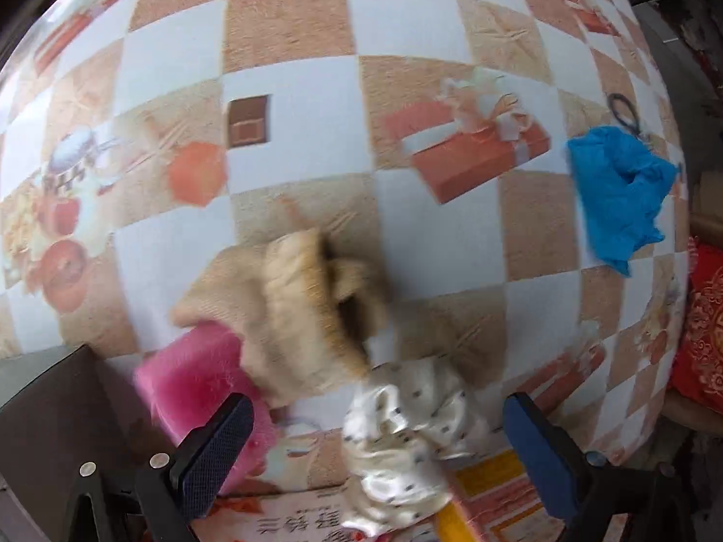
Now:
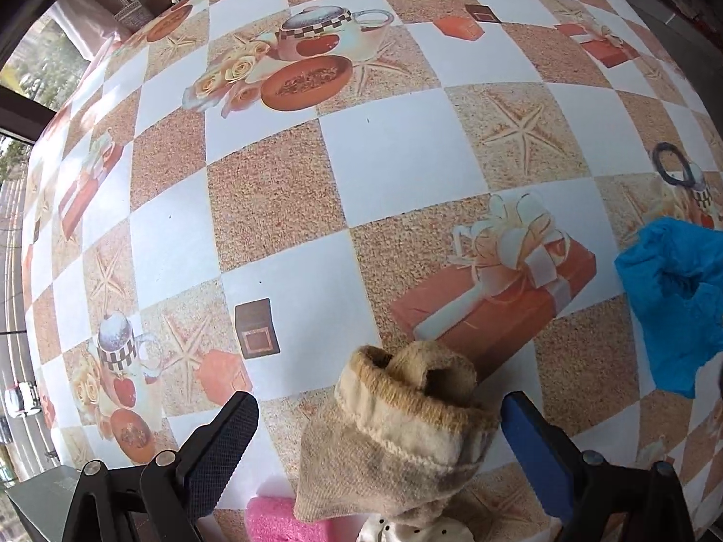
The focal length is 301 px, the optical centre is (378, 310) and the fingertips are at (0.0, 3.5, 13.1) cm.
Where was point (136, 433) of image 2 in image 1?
[69, 268]
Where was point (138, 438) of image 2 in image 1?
[71, 275]
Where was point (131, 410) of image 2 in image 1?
[69, 238]
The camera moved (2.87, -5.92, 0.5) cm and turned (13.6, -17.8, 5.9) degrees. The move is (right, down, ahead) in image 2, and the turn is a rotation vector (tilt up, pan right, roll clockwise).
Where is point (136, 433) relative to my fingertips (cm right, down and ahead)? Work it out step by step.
Match in image 1: (69, 268)
Lens distortion: too large to triangulate
Estimated depth ~ 13.6 cm
Right of the camera ~ -15.8 cm
Down from the camera ~ 8.0 cm
Offset = (right, down, depth) - fingertips = (-15.8, 8.0, 13.6) - (0.0, 3.5, 13.1) = (-15.8, 4.5, 0.5) cm
If I closed now, would that point be between the fingertips? no
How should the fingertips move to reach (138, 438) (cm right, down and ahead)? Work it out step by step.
Match in image 1: (71, 275)
Lens distortion: too large to triangulate
Estimated depth ~ 13.6 cm
Right of the camera ~ -15.7 cm
Down from the camera ~ 8.4 cm
Offset = (right, down, depth) - fingertips = (-15.7, 8.4, 13.6) - (0.0, 3.5, 13.1) = (-15.7, 4.9, 0.5) cm
If I closed now, would that point be between the fingertips? no
